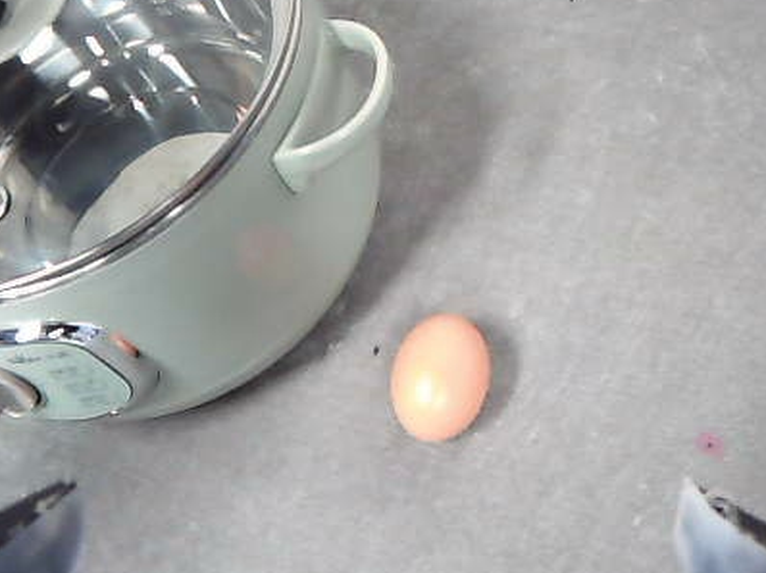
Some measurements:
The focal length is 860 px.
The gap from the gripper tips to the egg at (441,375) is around 236mm.
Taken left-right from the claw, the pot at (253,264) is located 60mm to the left.
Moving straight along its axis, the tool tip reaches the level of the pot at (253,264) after 227mm.
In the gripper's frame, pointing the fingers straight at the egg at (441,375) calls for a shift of 18mm to the right and 76mm down.
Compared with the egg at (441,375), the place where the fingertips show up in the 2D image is lower.
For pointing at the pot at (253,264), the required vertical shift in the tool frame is down.
